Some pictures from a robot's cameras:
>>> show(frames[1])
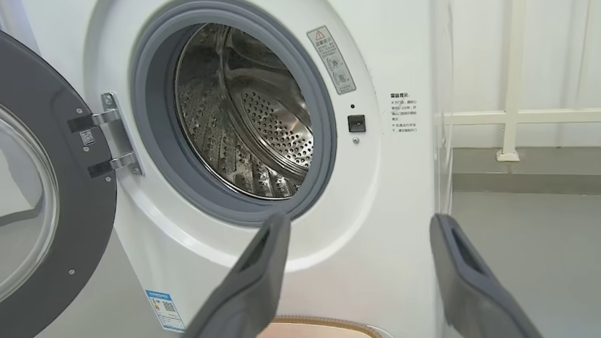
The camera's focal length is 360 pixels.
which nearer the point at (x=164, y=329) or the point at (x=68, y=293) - The point at (x=68, y=293).
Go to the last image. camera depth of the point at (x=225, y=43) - 91.8 cm.
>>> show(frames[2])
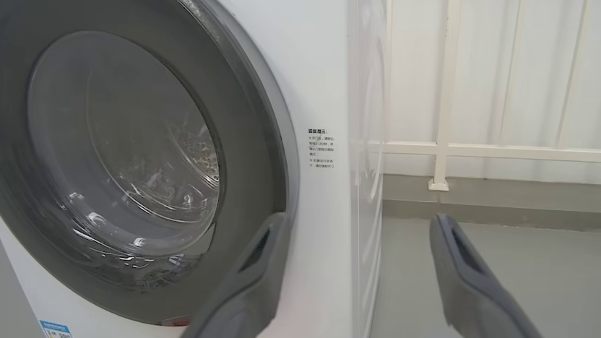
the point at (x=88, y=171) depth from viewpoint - 61.8 cm.
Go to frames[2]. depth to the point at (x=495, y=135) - 131.3 cm.
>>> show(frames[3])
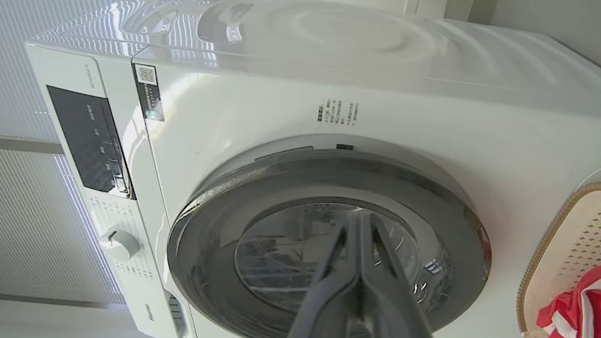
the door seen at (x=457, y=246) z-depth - 48.3 cm.
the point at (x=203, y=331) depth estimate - 73.8 cm.
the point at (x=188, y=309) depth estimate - 69.8 cm.
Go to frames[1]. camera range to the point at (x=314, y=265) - 56.9 cm.
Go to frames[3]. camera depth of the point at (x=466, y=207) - 44.3 cm.
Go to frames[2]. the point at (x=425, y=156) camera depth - 144.1 cm.
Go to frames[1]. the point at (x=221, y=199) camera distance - 66.3 cm.
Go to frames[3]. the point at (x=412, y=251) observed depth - 54.2 cm.
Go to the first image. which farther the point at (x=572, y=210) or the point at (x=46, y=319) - The point at (x=572, y=210).
